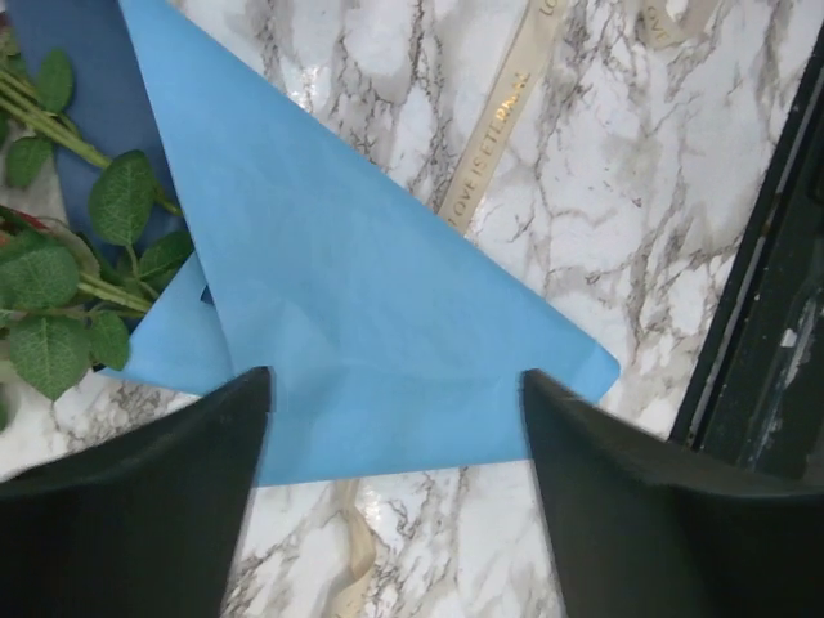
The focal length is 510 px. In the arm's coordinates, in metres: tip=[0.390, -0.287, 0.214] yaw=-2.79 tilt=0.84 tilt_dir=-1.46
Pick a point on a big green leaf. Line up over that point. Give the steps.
Big green leaf: at (56, 83)
Spot straight below the gripper: (351, 343)
Gap right in the image ≈ -0.148 m
Gap up in the image ≈ 0.136 m
Image right, in the arm's axes = (cos(yaw), sin(yaw)) = (cos(-2.79), sin(-2.79)) = (-0.939, -0.344)
Image up, in the arm's axes = (-sin(yaw), cos(yaw)) = (0.344, -0.939)
Move = gap right × image right + gap up × image up = -0.148 × (-0.939, -0.344) + 0.136 × (0.344, -0.939) = (0.186, -0.077) m
Goal = tip + move = (0.390, -0.287) + (0.186, -0.077) = (0.576, -0.364) m
Distance to move = √(0.186² + (-0.077)²) = 0.201 m
Lined up to begin with (within 0.02 m)? 0.201 ≥ 0.02, so no
